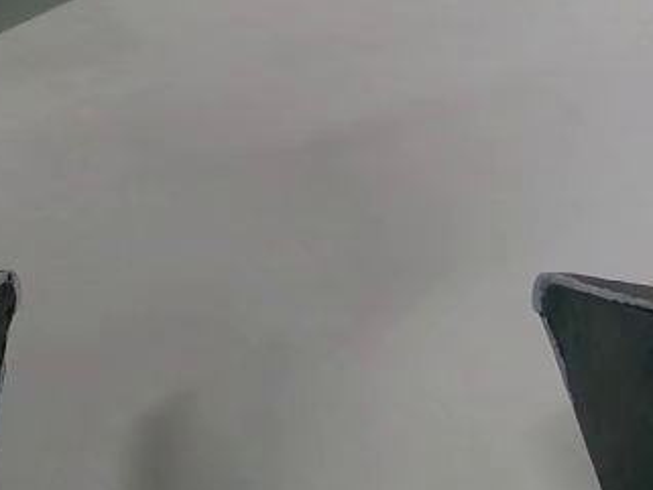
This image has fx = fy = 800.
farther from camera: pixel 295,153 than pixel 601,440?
yes

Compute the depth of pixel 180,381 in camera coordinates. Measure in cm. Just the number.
12.9

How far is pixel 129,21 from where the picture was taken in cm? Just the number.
17.2

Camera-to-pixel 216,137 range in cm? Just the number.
15.9

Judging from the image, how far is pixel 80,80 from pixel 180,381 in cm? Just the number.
7.2

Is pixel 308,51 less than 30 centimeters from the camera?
yes

